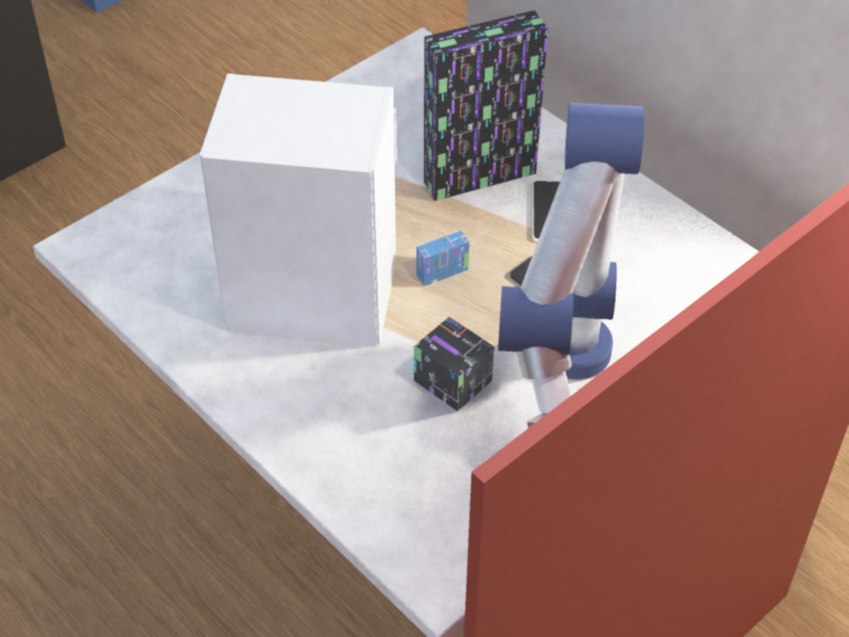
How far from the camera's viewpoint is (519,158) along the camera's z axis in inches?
97.19

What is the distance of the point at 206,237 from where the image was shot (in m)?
2.407

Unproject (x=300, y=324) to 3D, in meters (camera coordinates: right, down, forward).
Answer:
(-0.191, 0.010, 2.233)

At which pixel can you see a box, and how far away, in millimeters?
[453,363], 2118 millimeters

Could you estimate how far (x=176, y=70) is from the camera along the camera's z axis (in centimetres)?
396.9

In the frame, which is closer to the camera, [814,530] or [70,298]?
[814,530]

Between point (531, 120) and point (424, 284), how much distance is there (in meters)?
0.338

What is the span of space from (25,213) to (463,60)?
67.02 inches

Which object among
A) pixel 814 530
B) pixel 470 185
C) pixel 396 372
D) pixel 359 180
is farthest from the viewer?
pixel 814 530

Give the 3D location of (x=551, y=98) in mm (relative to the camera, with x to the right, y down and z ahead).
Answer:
(248, -428, 2816)

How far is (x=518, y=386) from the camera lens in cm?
219.6

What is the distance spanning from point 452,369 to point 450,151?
451 millimetres

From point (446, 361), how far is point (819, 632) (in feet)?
3.792

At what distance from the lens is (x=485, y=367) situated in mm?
2158

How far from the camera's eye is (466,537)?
2.017 metres

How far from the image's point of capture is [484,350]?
7.006ft

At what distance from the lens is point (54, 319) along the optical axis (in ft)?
11.022
